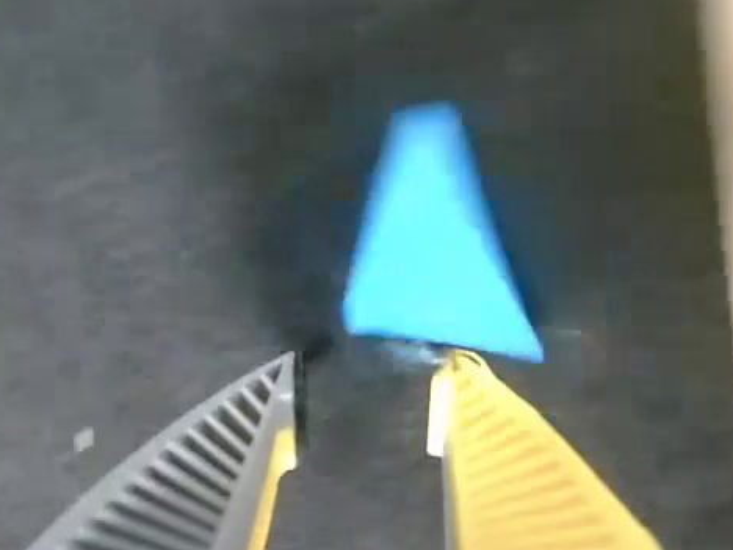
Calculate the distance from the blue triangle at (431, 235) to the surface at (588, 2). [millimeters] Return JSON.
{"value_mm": 41}
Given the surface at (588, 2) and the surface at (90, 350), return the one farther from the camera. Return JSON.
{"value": "surface at (90, 350)"}
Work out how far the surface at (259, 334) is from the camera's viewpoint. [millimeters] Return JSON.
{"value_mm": 123}
